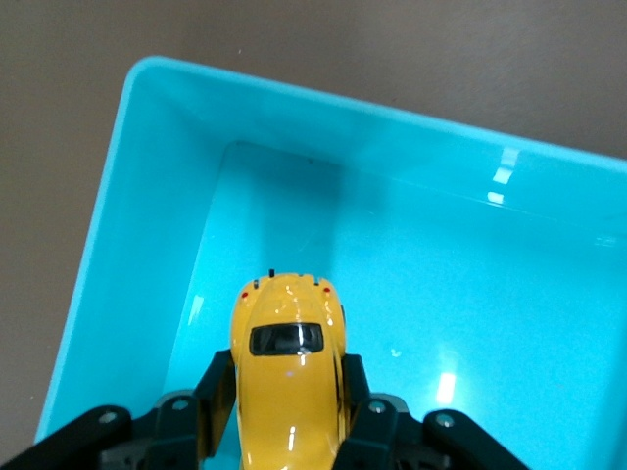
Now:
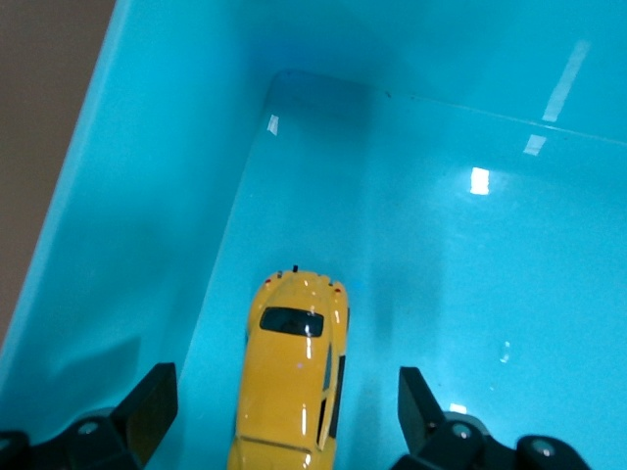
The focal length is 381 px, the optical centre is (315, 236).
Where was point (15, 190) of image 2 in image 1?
[35, 224]
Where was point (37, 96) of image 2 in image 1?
[47, 151]
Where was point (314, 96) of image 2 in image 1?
[251, 157]
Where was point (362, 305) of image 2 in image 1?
hidden
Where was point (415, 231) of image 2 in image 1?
[322, 259]
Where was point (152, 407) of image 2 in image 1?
on the gripper
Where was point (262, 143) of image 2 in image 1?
[213, 192]
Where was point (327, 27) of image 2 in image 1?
[248, 122]
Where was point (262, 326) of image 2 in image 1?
moved
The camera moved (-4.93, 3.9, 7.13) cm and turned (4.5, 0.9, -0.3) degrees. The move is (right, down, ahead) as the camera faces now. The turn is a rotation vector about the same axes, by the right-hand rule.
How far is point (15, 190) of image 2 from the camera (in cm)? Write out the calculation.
Match in image 1: (35, 224)
Lens distortion: small
Corrected for the turn = (35, 224) rotated by (-4.5, -0.9, 0.3) degrees = (26, 252)
Disparity in y = 252 - 190 = 62 px
Pixels from centre = 252 - 236 = 16 px
Depth = (focal length * move down - pixels from centre * move ahead) / disparity = (381 * 3.9 - 16 * 7.13) / 62 = (1485.9 - 114.08) / 62 = 1371.82 / 62 = 22.1 cm
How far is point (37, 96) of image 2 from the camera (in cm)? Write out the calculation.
Match in image 1: (47, 151)
Lens distortion: small
Corrected for the turn = (47, 151) rotated by (-4.5, -0.9, 0.3) degrees = (42, 180)
Disparity in y = 180 - 96 = 84 px
Pixels from centre = 180 - 236 = -56 px
Depth = (focal length * move down - pixels from centre * move ahead) / disparity = (381 * 3.9 - (-56) * 7.13) / 84 = (1485.9 - (-399.28)) / 84 = 1885.18 / 84 = 22.4 cm
